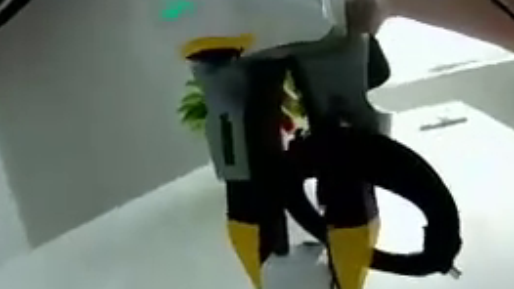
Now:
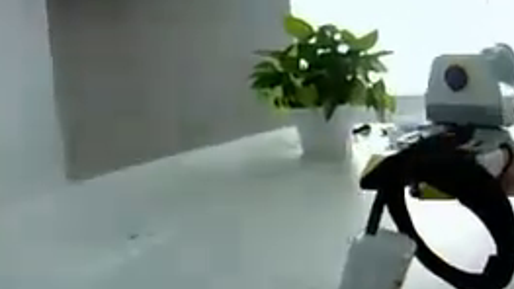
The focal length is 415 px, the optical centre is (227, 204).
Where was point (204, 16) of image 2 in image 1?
[133, 59]
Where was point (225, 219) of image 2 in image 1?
[170, 262]
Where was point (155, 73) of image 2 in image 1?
[96, 124]
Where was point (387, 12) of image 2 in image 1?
hidden
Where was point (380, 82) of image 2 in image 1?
hidden
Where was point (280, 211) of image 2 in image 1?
[224, 243]
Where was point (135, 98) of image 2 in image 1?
[82, 153]
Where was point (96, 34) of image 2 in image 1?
[33, 96]
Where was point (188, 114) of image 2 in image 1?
[136, 159]
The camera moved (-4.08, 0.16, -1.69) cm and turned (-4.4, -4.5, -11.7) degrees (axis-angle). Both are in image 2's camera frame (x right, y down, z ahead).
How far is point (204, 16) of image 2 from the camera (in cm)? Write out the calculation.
In image 1: (133, 59)
Lens distortion: too large to triangulate
Depth ≈ 262.8 cm
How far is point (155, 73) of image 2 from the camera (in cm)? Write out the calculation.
In image 1: (96, 124)
Lens distortion: too large to triangulate
Depth ≈ 293.7 cm
